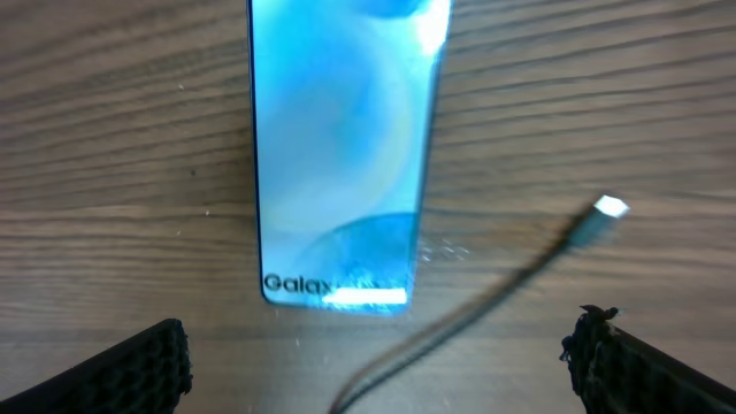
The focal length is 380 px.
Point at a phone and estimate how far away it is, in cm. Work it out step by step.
Location: (336, 155)
Edge pixels: (254, 156), (427, 156)
Span in the image = 427 - 254 = 173 px
True span ≈ 7.5 cm
Depth = focal length × true span / span in the image = 380 × 7.5 / 173 = 16.5 cm
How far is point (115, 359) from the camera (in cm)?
7.3
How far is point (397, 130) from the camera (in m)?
0.16
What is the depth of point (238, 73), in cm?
15.7
